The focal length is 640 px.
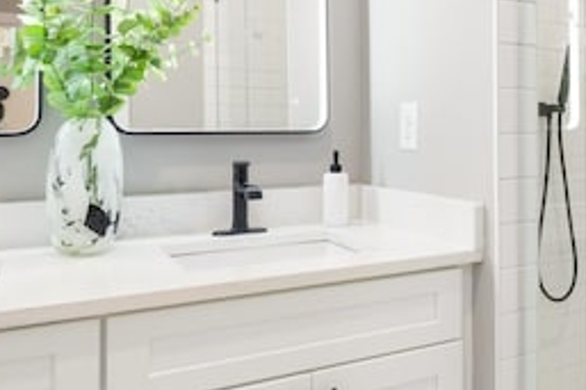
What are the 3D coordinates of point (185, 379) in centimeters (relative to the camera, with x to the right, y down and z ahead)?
(-19, 33, 127)

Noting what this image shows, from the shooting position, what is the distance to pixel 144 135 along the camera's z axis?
1774 millimetres

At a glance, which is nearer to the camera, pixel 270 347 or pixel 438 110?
pixel 270 347

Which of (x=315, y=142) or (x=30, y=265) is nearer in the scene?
(x=30, y=265)

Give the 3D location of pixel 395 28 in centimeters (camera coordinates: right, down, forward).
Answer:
(30, -48, 179)

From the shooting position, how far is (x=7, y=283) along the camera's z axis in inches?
51.7

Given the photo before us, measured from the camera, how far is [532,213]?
1.50 metres

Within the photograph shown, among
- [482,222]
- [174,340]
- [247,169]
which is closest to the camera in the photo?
[174,340]

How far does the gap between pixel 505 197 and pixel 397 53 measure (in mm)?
558

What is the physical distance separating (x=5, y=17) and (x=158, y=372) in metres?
0.94

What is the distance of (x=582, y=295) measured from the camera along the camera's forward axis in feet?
5.01

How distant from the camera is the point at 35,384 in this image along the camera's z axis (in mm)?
1176

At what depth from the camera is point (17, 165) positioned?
1.66 m

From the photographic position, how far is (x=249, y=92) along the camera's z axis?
1.86 metres

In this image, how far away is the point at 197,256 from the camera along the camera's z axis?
5.56ft

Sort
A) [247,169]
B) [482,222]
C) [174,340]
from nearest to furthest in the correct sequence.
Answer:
[174,340]
[482,222]
[247,169]

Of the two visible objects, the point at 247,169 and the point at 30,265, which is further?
the point at 247,169

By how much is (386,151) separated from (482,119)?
1.41ft

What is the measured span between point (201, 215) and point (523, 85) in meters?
0.93

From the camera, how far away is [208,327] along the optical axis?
128 cm

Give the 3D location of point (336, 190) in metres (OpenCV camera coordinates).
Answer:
(0.13, -0.02, 1.85)

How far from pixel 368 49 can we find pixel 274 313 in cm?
96

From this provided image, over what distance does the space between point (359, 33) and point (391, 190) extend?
51 cm
